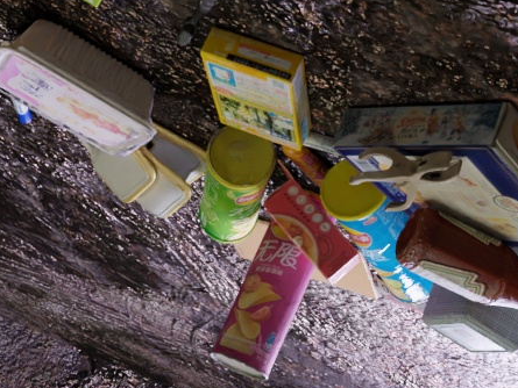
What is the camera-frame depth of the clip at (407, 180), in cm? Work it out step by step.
Opposite edges: (359, 172), (454, 177)
Real span across the line of sight ≈ 8.1 cm
Span in the image = sqrt((454 - 359)^2 + (177 - 172)^2) = 95 px
Focal length ≈ 1070 px
Depth = focal length * real span / span in the image = 1070 * 8.1 / 95 = 91.2 cm
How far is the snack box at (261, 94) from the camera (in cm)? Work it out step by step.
Opposite edges: (203, 67), (308, 103)
Real span across the line of sight ≈ 10.1 cm
Span in the image = sqrt((308 - 203)^2 + (103 - 67)^2) = 111 px
Depth = focal length * real span / span in the image = 1070 * 10.1 / 111 = 97.4 cm
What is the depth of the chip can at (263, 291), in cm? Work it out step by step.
Opposite edges: (307, 191), (239, 373)
Real span across the line of sight ≈ 21.7 cm
Span in the image = sqrt((307 - 239)^2 + (373 - 191)^2) = 194 px
Depth = focal length * real span / span in the image = 1070 * 21.7 / 194 = 119.7 cm
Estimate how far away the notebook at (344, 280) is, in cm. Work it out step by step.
Opposite edges: (232, 246), (378, 292)
Real span across the line of sight ≈ 20.0 cm
Span in the image = sqrt((378 - 232)^2 + (292 - 246)^2) = 153 px
Depth = focal length * real span / span in the image = 1070 * 20.0 / 153 = 139.9 cm
